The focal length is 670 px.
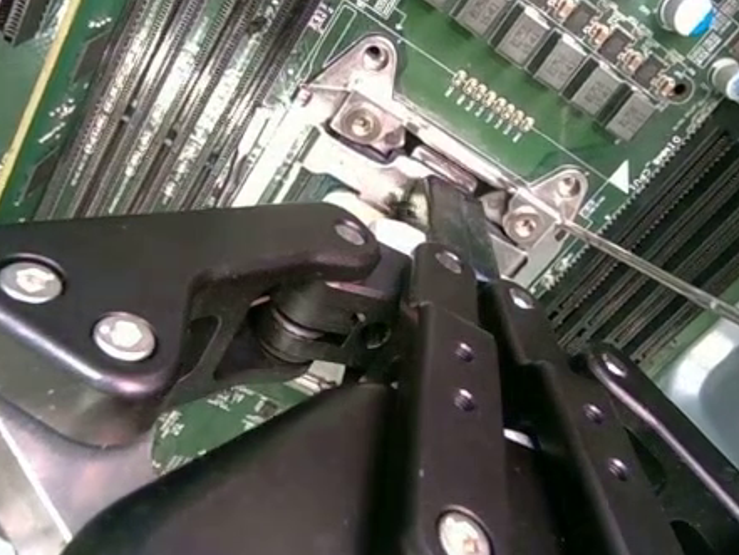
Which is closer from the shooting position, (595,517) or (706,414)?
(595,517)

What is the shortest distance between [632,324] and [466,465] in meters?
0.125

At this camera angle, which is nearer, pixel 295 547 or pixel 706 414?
pixel 295 547

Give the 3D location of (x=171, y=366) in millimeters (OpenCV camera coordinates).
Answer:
(-21, 9, 71)

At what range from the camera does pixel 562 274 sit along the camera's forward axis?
173mm

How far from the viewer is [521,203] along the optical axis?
0.514 feet

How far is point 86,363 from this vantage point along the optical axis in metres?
0.065

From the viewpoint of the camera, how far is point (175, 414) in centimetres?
20.2

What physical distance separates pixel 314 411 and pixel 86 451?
2.5cm

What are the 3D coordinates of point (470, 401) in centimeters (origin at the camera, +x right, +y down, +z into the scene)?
(1.3, 1.5, 8.3)

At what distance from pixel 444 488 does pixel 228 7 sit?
110 mm

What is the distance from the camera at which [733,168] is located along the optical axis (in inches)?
6.03

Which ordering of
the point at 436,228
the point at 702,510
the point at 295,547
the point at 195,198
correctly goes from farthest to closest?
the point at 195,198 > the point at 436,228 > the point at 702,510 > the point at 295,547

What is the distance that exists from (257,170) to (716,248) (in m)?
0.117

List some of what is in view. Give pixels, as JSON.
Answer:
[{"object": "thin wire lever", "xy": [696, 294]}]

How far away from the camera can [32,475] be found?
2.59 inches

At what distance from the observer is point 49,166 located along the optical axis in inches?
5.80

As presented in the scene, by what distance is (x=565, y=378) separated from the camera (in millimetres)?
99
